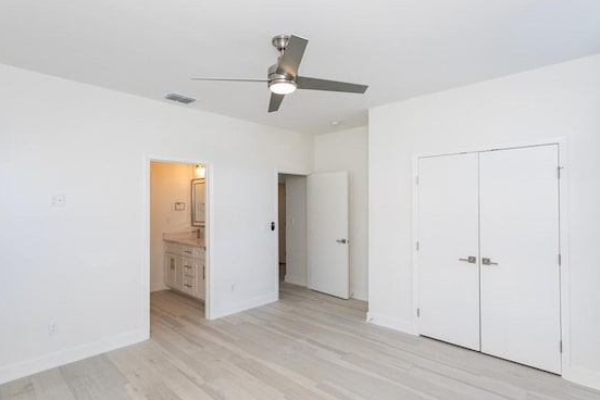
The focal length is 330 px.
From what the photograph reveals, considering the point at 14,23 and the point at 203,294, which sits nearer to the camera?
the point at 14,23

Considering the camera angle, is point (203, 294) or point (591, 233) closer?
point (591, 233)

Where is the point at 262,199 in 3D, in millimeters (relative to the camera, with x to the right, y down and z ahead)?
(-572, -2, 4877)

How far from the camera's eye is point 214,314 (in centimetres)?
419

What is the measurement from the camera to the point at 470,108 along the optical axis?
3.42m

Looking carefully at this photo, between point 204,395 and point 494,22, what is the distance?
11.2 feet

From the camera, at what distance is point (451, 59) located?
2.83m

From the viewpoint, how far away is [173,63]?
276 centimetres

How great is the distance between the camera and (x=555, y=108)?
298cm

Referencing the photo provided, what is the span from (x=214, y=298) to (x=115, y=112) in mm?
2501

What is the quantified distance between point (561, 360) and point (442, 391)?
3.78 feet

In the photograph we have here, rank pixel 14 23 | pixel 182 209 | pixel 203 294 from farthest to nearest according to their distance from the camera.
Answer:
1. pixel 182 209
2. pixel 203 294
3. pixel 14 23

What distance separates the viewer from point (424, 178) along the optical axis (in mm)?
3716

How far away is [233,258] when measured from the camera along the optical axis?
446 cm

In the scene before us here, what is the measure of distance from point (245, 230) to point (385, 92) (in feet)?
8.36

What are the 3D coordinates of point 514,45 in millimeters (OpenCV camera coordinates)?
(1625, -1174, 2612)

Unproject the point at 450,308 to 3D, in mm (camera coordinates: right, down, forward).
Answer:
(1581, 1147, 3508)

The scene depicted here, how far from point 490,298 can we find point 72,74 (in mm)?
4476

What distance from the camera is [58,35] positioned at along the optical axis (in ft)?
7.44

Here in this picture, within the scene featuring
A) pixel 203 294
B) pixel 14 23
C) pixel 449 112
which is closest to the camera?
pixel 14 23

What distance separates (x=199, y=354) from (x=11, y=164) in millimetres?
2413

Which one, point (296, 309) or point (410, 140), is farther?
point (296, 309)

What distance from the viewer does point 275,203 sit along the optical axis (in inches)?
201
